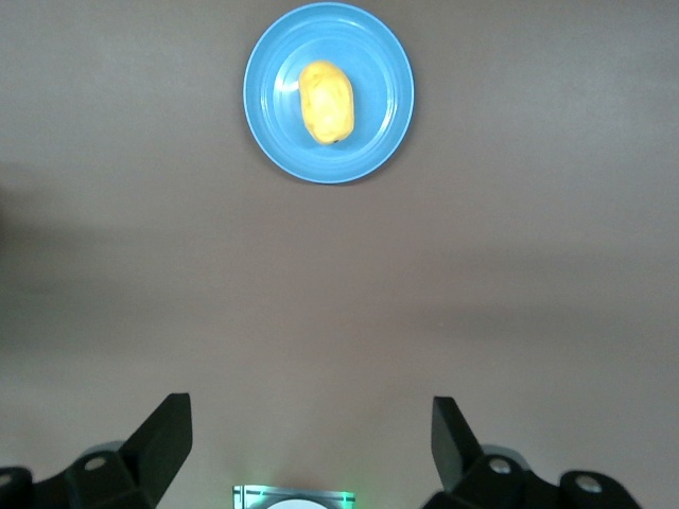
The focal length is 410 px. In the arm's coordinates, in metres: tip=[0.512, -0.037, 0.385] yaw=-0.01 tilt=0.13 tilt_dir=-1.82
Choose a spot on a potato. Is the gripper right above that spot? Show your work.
Potato: at (327, 102)
Where the gripper would land: (339, 232)
Error right in the image ≈ -0.010 m
Error up in the image ≈ 0.155 m
Image right, in the arm's axes = (cos(yaw), sin(yaw)) = (cos(-0.01), sin(-0.01)) = (1.000, -0.010)
Image up, in the arm's axes = (-sin(yaw), cos(yaw)) = (0.010, 1.000)
Move = error right × image right + error up × image up = -0.010 × (1.000, -0.010) + 0.155 × (0.010, 1.000) = (-0.008, 0.155) m
Goal = tip + move = (0.512, -0.037) + (-0.008, 0.155) = (0.504, 0.118) m
Length of the move = √((-0.008)² + 0.155²) = 0.155 m
Lined up (within 0.02 m)? 0.155 ≥ 0.02, so no
